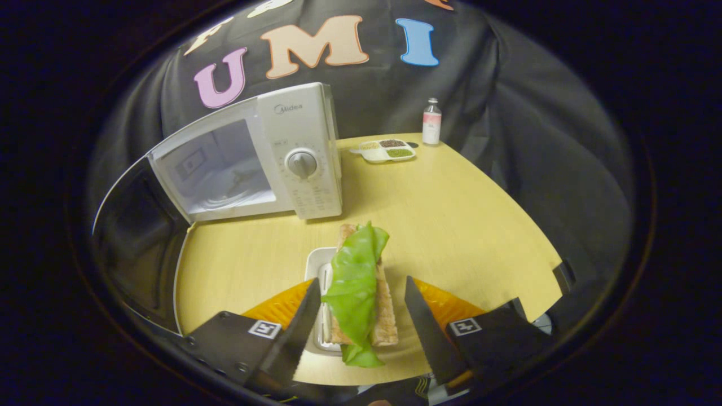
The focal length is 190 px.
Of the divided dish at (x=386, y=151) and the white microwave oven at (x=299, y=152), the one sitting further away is the divided dish.
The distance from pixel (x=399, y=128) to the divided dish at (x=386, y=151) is 24.3 centimetres.
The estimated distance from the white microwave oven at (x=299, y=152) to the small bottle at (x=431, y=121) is 46.2 centimetres.
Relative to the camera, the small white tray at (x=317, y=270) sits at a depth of 21.7 centimetres.
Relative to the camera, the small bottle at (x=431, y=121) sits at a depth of 48.6 centimetres.
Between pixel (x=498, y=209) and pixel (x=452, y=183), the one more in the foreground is pixel (x=498, y=209).
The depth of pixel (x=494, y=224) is 28.5 centimetres.
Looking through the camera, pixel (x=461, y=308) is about 8.3 centimetres away.
